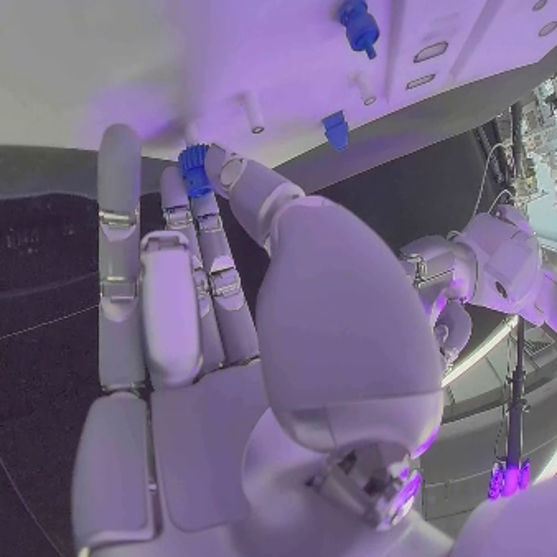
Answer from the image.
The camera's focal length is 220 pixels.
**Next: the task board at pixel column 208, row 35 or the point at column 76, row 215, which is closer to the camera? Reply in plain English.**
Should be the task board at pixel column 208, row 35.

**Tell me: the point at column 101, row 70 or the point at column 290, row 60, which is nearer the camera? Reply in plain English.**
The point at column 101, row 70 is closer.

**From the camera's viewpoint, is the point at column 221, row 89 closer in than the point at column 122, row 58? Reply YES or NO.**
NO.

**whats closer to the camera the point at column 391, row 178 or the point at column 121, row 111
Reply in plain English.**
the point at column 121, row 111

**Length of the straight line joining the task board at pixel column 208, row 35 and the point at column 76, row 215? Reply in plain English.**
About 64.2 cm apart.

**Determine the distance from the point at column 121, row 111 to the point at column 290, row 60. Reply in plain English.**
~8.8 cm

